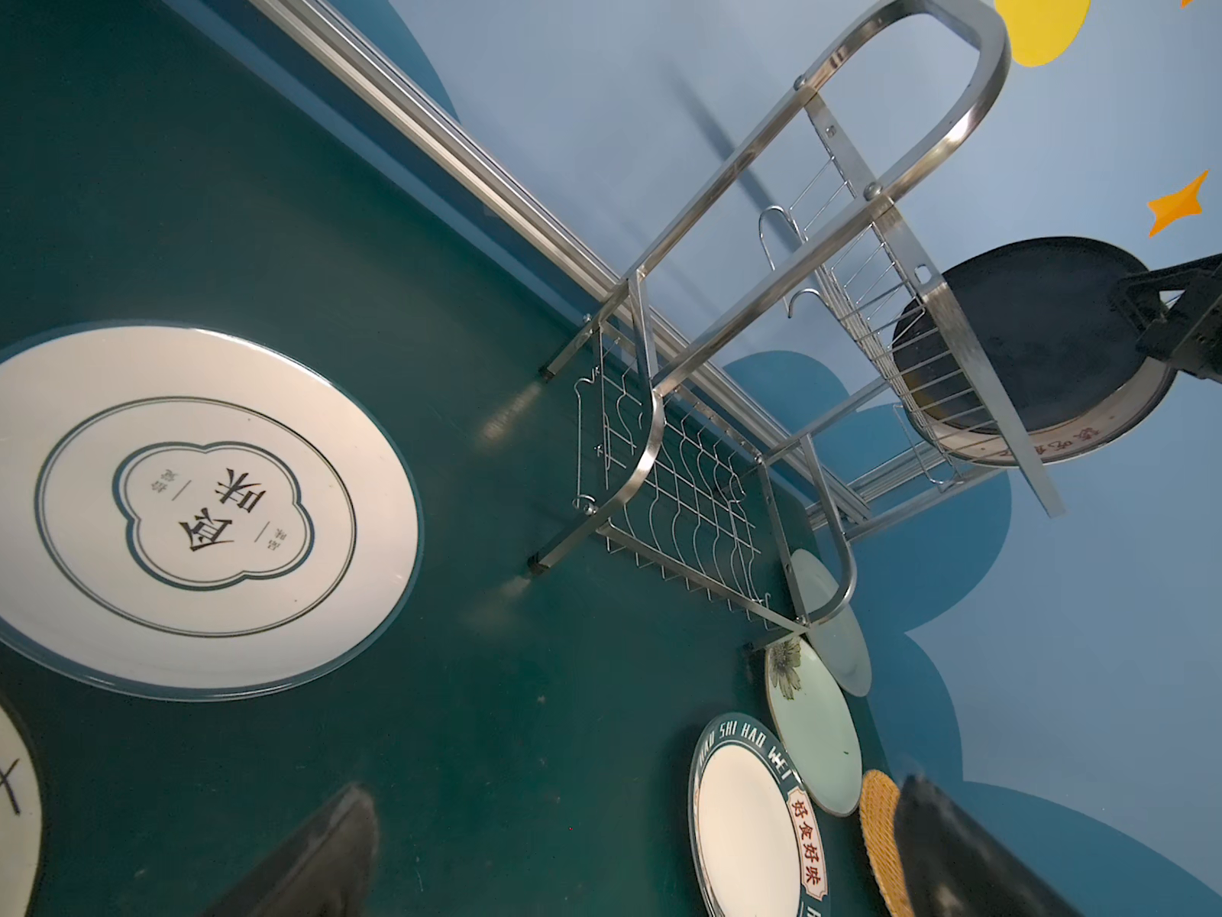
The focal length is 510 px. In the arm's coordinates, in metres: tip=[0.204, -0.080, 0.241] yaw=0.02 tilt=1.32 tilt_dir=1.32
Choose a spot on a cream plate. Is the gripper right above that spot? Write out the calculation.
Cream plate: at (205, 565)
Going straight down, the gripper lands at: (247, 902)
Gap right in the picture ~ -0.076 m
Gap up in the picture ~ 0.122 m
Picture right, in the arm's axes = (cos(yaw), sin(yaw)) = (cos(0.02), sin(0.02)) = (1.000, 0.020)
Picture up, in the arm's axes = (-sin(yaw), cos(yaw)) = (-0.020, 1.000)
Move = gap right * picture right + gap up * picture up = -0.076 * (1.000, 0.020) + 0.122 * (-0.020, 1.000) = (-0.078, 0.120) m
Target = tip + move = (0.204, -0.080) + (-0.078, 0.120) = (0.126, 0.040) m
Distance to move = sqrt((-0.078)**2 + 0.120**2) = 0.143 m
Lined up (within 0.02 m)? 0.143 >= 0.02, so no
